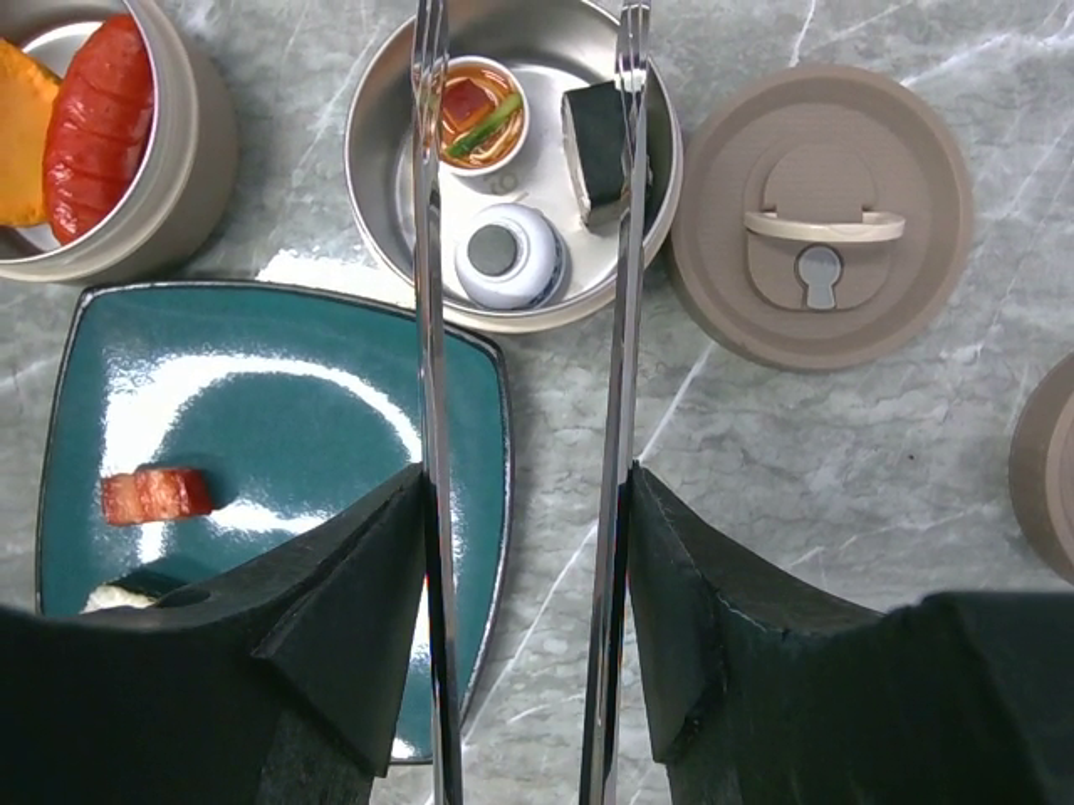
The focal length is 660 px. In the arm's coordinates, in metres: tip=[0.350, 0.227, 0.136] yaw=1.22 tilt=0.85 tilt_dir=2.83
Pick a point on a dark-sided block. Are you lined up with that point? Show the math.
Dark-sided block: pixel (596, 133)
Where the gripper would land if lowered vertically: (554, 434)
Error right in the picture ≈ 0.016 m
Error up in the picture ≈ 0.105 m
Picture right, in the arm's axes = (cos(yaw), sin(yaw)) = (cos(1.22), sin(1.22)) = (0.344, 0.939)
Picture up, in the arm's axes = (-sin(yaw), cos(yaw)) = (-0.939, 0.344)
Move = error right × picture right + error up × picture up = 0.016 × (0.344, 0.939) + 0.105 × (-0.939, 0.344) = (-0.093, 0.051) m
New position = tip + move = (0.350, 0.227) + (-0.093, 0.051) = (0.257, 0.278) m
Distance to move = √((-0.093)² + 0.051²) = 0.106 m
Lined up (within 0.02 m)? 0.106 ≥ 0.02, so no
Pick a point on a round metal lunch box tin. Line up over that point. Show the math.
Round metal lunch box tin: pixel (388, 202)
Where the gripper would land if lowered vertically: (554, 434)
Error right in the picture ≈ -0.063 m
Error up in the picture ≈ 0.092 m
Picture right, in the arm's axes = (cos(yaw), sin(yaw)) = (cos(1.22), sin(1.22)) = (0.344, 0.939)
Picture up, in the arm's axes = (-sin(yaw), cos(yaw)) = (-0.939, 0.344)
Move = error right × picture right + error up × picture up = -0.063 × (0.344, 0.939) + 0.092 × (-0.939, 0.344) = (-0.108, -0.028) m
New position = tip + move = (0.350, 0.227) + (-0.108, -0.028) = (0.242, 0.199) m
Distance to move = √((-0.108)² + (-0.028)²) = 0.112 m
Lined up before the move (within 0.02 m)? 0.112 ≥ 0.02, so no
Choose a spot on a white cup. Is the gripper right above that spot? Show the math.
White cup: pixel (507, 255)
Where the gripper would land if lowered vertically: (554, 434)
Error right in the picture ≈ -0.015 m
Error up in the picture ≈ 0.067 m
Picture right, in the arm's axes = (cos(yaw), sin(yaw)) = (cos(1.22), sin(1.22)) = (0.344, 0.939)
Picture up, in the arm's axes = (-sin(yaw), cos(yaw)) = (-0.939, 0.344)
Move = error right × picture right + error up × picture up = -0.015 × (0.344, 0.939) + 0.067 × (-0.939, 0.344) = (-0.068, 0.009) m
New position = tip + move = (0.350, 0.227) + (-0.068, 0.009) = (0.282, 0.236) m
Distance to move = √((-0.068)² + 0.009²) = 0.069 m
Lined up (within 0.02 m)? 0.069 ≥ 0.02, so no
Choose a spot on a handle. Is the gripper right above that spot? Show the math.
Handle: pixel (824, 230)
Where the gripper would land if lowered vertically: (554, 434)
Error right in the picture ≈ 0.094 m
Error up in the picture ≈ 0.075 m
Picture right, in the arm's axes = (cos(yaw), sin(yaw)) = (cos(1.22), sin(1.22)) = (0.344, 0.939)
Picture up, in the arm's axes = (-sin(yaw), cos(yaw)) = (-0.939, 0.344)
Move = error right × picture right + error up × picture up = 0.094 × (0.344, 0.939) + 0.075 × (-0.939, 0.344) = (-0.038, 0.114) m
New position = tip + move = (0.350, 0.227) + (-0.038, 0.114) = (0.312, 0.341) m
Distance to move = √((-0.038)² + 0.114²) = 0.120 m
Lined up (within 0.02 m)? 0.120 ≥ 0.02, so no
